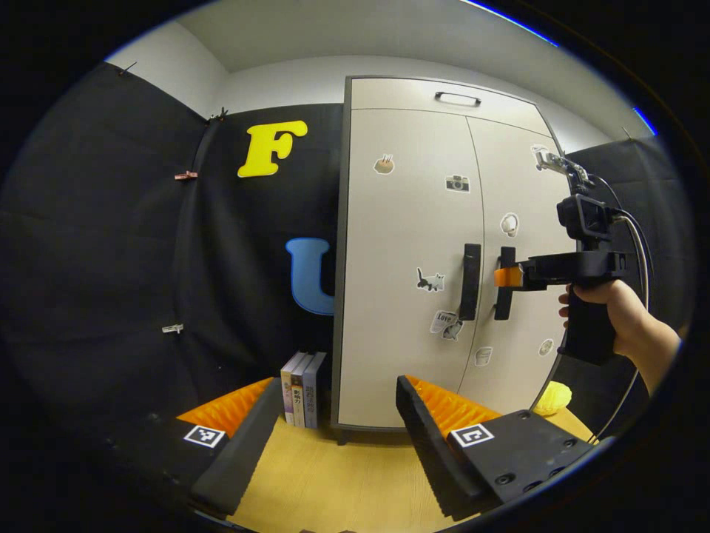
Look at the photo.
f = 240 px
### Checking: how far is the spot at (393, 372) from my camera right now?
around 0.428 m

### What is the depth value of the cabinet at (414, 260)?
around 0.417 m

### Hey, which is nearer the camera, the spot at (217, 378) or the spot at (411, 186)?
the spot at (411, 186)

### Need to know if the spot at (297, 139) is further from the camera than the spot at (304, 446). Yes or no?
yes

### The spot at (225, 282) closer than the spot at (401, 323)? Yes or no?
no

